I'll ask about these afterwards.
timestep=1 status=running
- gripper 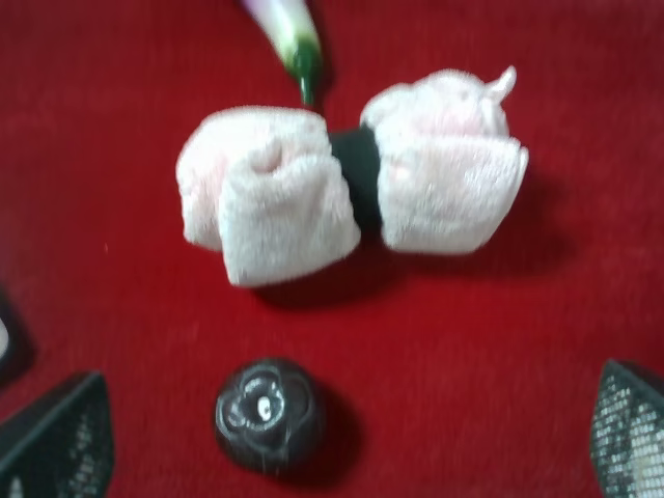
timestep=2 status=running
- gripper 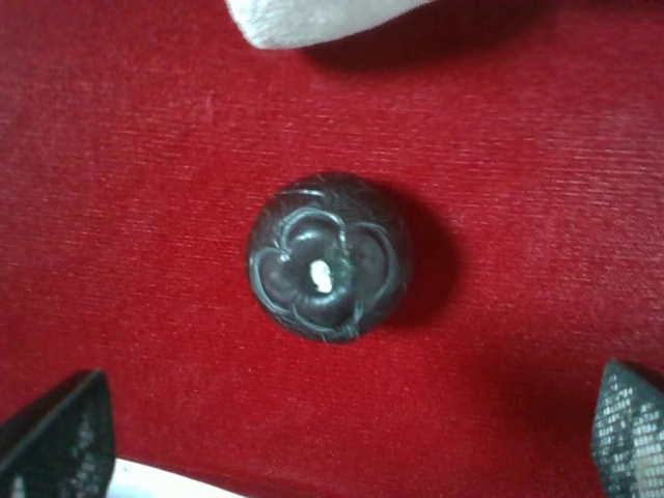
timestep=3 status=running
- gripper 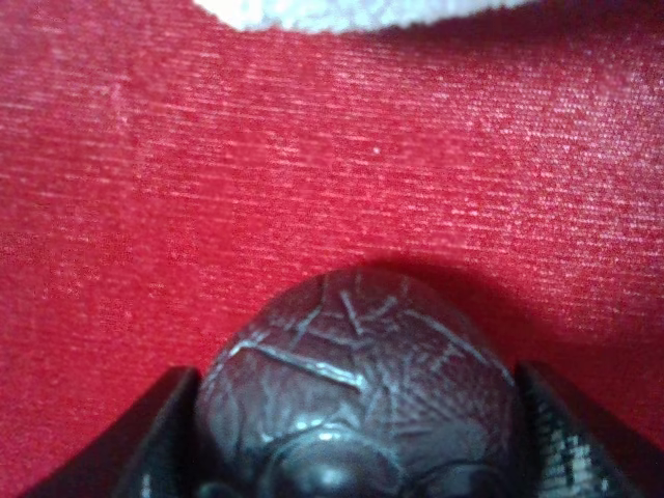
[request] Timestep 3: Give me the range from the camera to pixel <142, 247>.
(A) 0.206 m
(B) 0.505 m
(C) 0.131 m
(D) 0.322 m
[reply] (C)
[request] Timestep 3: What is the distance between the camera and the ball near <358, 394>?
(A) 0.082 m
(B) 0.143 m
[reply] (A)
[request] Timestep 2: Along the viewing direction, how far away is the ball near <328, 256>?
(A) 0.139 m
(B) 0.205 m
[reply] (B)
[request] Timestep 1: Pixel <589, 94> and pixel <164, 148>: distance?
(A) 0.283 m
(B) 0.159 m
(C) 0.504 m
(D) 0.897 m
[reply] (A)
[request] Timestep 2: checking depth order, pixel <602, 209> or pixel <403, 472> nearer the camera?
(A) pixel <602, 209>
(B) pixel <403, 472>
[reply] (A)
